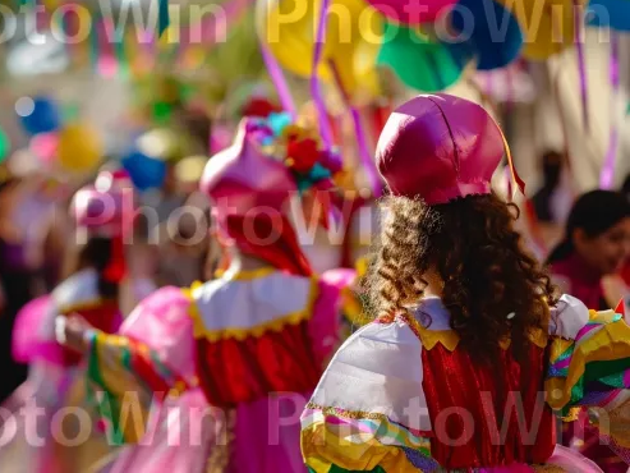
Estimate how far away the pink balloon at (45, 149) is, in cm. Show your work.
Edge pixels: (46, 132), (46, 162)
True size ~ 28.5 cm
Apparent size = 162 - 132 = 30 px
Focal length ~ 2070 px
Distance from the camera = focal length * true size / apparent size = 2070 * 28.5 / 30 = 1966.5 cm
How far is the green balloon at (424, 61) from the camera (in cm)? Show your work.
Edge pixels: (379, 49), (462, 72)
True size ~ 31.6 cm
Apparent size = sqrt((462 - 379)**2 + (72 - 49)**2) = 86 px
Distance from the camera = focal length * true size / apparent size = 2070 * 31.6 / 86 = 760.6 cm
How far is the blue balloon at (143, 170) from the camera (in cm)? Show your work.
Edge pixels: (121, 164), (166, 164)
True size ~ 24.7 cm
Apparent size = 166 - 121 = 45 px
Distance from the camera = focal length * true size / apparent size = 2070 * 24.7 / 45 = 1136.2 cm
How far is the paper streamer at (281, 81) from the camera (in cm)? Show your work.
Edge pixels: (262, 43), (294, 119)
True size ~ 29.8 cm
Apparent size = sqrt((294 - 262)**2 + (119 - 43)**2) = 82 px
Distance from the camera = focal length * true size / apparent size = 2070 * 29.8 / 82 = 752.3 cm
